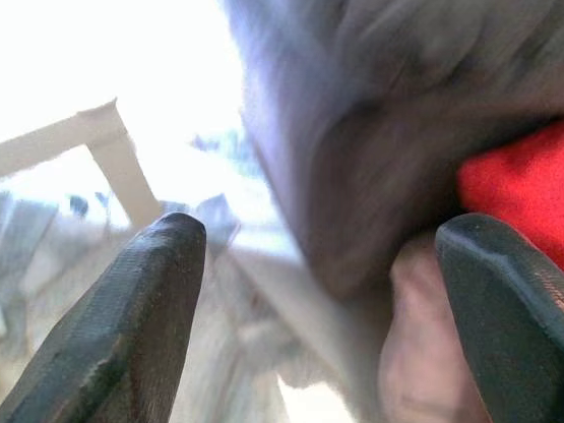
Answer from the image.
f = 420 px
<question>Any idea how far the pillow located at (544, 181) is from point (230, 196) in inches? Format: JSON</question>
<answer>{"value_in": 23.2}</answer>
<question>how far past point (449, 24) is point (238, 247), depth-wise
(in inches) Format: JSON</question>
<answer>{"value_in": 22.2}</answer>
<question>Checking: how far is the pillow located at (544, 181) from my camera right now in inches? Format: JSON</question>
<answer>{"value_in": 10.2}</answer>
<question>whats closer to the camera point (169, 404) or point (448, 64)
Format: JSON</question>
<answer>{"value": "point (169, 404)"}</answer>
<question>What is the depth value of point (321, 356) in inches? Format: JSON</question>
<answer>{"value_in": 24.9}</answer>
